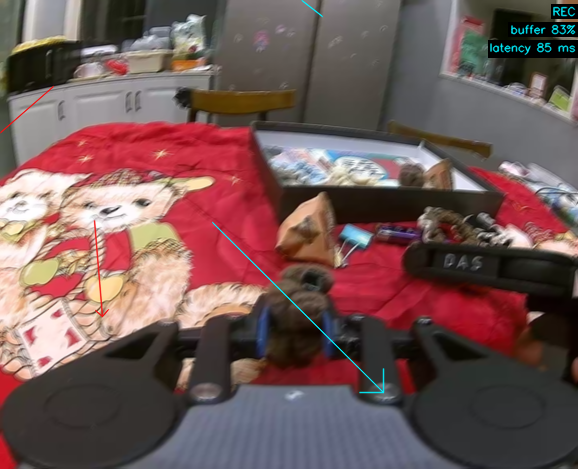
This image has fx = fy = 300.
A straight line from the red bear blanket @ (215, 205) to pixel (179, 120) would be one thousand five hundred eighty-six millimetres long.
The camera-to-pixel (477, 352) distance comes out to sixty-nine millimetres.
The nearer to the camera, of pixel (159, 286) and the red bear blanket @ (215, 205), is pixel (159, 286).
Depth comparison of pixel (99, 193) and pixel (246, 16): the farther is pixel (246, 16).
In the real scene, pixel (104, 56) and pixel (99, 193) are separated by one thousand nine hundred six millimetres, point to point.
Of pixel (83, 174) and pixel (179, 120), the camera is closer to pixel (83, 174).
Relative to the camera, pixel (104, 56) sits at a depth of one thousand four hundred fifty millimetres.
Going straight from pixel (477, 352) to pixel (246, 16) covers one thousand five hundred five millimetres.
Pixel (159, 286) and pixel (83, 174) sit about two hundred fifty-one millimetres from each other.
